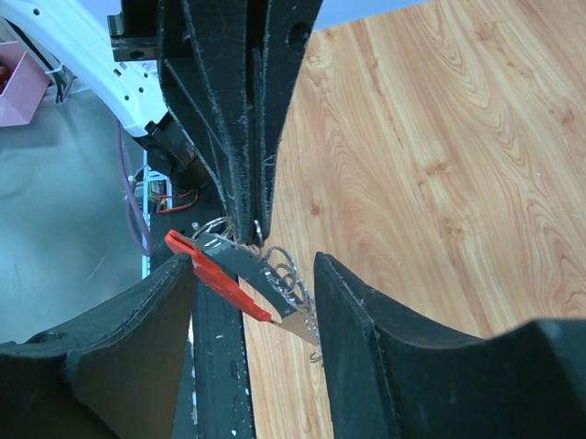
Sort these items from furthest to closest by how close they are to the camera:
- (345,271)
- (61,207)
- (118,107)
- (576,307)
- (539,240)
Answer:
1. (61,207)
2. (539,240)
3. (576,307)
4. (118,107)
5. (345,271)

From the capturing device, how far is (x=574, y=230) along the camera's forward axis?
48.3 cm

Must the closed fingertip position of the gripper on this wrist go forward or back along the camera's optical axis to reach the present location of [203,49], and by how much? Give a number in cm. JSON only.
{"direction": "back", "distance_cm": 3.1}

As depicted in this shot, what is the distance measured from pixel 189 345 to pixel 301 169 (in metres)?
0.28

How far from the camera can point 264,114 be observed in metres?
0.14

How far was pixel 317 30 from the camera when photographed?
0.69m

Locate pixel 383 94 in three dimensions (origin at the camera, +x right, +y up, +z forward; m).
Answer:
(0.134, 0.188, 0.606)

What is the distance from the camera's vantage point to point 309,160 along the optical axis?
571 millimetres

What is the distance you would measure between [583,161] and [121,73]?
562mm

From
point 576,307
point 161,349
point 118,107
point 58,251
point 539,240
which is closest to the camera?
point 161,349

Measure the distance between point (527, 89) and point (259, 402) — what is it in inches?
21.61

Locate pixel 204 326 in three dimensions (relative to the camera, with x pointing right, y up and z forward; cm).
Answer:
(-11.0, -13.2, 47.9)

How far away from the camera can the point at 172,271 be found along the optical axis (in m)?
0.12

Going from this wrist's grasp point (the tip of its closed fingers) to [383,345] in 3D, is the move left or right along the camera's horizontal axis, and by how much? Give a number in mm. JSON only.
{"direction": "right", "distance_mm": 37}

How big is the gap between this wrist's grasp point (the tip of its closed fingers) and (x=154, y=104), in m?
0.35

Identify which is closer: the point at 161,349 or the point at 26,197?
the point at 161,349

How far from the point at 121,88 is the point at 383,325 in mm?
421

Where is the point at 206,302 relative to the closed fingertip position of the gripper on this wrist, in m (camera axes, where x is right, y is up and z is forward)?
(-0.090, -0.088, 0.343)

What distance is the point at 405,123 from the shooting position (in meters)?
0.58

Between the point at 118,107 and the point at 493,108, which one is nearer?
the point at 118,107

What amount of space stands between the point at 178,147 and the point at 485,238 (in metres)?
0.39

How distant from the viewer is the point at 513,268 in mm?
472

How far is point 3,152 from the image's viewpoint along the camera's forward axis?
0.66 meters

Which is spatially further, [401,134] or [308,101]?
[308,101]

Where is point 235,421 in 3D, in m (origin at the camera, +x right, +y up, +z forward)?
(-0.064, -0.223, 0.430)

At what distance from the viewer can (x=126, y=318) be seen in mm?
82

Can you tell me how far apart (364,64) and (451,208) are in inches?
10.91
